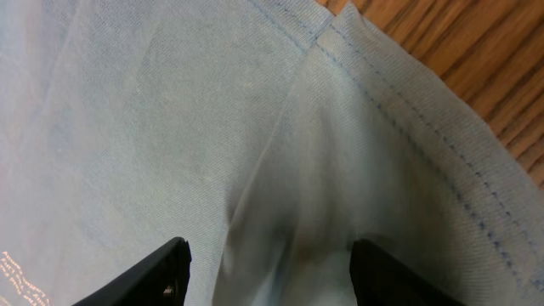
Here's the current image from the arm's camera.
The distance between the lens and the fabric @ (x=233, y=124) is 11.2 cm.
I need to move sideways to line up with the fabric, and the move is 1.5 cm to the left.
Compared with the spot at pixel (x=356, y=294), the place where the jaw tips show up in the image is higher.
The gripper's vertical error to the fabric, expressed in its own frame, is 3.5 cm up.
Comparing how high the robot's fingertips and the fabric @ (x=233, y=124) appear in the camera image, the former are lower.
